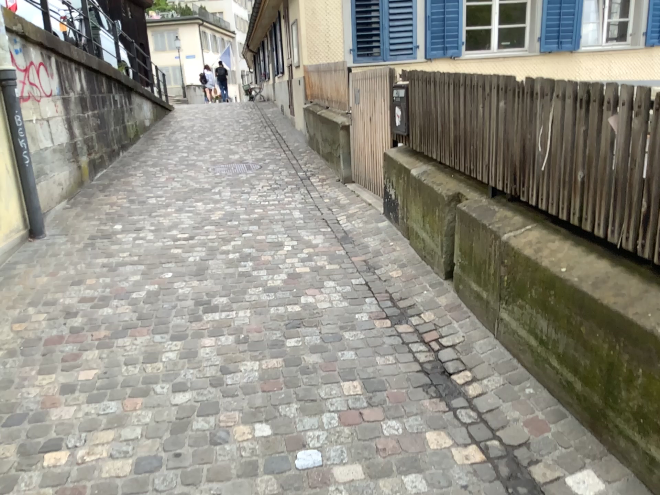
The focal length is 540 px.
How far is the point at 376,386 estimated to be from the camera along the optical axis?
2.49 meters

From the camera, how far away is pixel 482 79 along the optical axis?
114 inches

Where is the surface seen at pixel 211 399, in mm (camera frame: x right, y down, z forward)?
(-502, 675, 2418)

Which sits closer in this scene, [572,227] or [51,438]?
[51,438]

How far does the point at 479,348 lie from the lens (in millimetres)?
2695

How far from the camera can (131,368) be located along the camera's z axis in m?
2.68

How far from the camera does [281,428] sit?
222cm

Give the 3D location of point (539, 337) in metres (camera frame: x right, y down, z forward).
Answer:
(0.92, 0.39, 2.34)

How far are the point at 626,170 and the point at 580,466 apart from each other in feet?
3.51

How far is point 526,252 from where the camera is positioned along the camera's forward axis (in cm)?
238

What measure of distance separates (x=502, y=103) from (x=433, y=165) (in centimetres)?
115

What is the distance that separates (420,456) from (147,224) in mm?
3670

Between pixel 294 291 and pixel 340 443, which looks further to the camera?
pixel 294 291

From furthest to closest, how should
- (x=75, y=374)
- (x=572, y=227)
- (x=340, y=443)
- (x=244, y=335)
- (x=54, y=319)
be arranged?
(x=54, y=319) > (x=244, y=335) > (x=75, y=374) > (x=572, y=227) > (x=340, y=443)

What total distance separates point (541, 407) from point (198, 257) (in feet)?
8.94

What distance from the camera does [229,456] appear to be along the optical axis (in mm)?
2068

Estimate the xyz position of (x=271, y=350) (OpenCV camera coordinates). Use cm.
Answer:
(-28, 53, 281)

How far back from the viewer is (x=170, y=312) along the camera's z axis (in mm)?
3268

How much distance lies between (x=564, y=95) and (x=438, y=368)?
1.33 m

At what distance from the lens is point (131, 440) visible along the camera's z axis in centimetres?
217

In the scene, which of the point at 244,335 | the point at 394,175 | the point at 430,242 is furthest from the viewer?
the point at 394,175

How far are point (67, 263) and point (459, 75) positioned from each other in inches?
121

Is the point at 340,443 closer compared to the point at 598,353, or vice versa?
the point at 598,353
